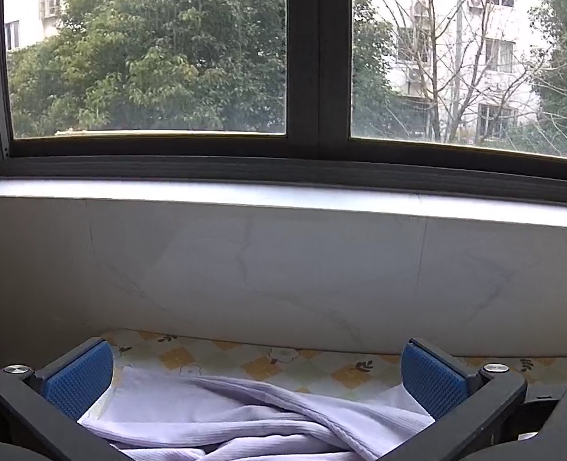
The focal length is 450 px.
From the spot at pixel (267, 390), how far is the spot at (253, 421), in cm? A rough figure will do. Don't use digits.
Eight centimetres.
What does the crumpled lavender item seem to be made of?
Soft fabric
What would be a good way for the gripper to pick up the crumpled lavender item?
Pinch a raised fold
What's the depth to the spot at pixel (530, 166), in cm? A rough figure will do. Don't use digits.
Sixty-eight centimetres.
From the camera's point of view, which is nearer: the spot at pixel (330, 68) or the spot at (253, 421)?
The spot at (253, 421).
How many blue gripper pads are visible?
Two
